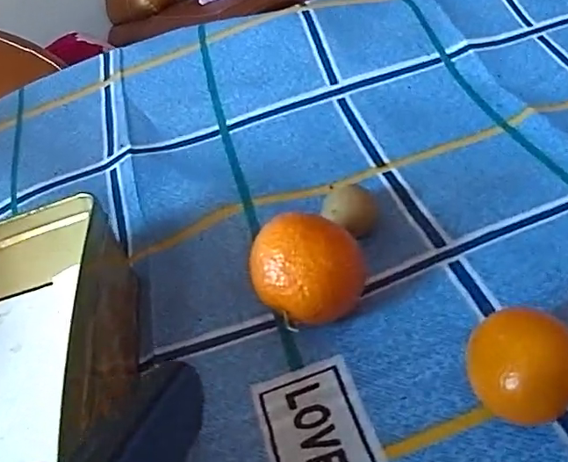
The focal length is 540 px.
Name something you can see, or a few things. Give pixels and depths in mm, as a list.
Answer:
- pale fruit (350,209): 244 mm

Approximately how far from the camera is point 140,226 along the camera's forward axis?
30.0 centimetres

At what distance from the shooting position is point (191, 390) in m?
0.108

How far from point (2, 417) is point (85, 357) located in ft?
0.273

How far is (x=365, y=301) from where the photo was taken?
22.1cm

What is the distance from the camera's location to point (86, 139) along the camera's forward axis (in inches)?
13.87

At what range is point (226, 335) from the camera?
0.225 m

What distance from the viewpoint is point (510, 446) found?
152mm

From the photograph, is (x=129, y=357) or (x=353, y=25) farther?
(x=353, y=25)

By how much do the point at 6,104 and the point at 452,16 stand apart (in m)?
0.353

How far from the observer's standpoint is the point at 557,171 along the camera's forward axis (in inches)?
9.81

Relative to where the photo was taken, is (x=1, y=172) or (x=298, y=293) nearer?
(x=298, y=293)

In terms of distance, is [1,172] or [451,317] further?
[1,172]

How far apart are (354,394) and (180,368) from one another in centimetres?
9.6

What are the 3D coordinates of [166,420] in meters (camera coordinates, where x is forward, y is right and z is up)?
(0.097, -0.024, -0.036)

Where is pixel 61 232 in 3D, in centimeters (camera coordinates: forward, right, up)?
(26.0, -11.5, -0.1)

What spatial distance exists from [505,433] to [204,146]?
24.6 cm

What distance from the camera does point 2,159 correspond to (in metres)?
0.354
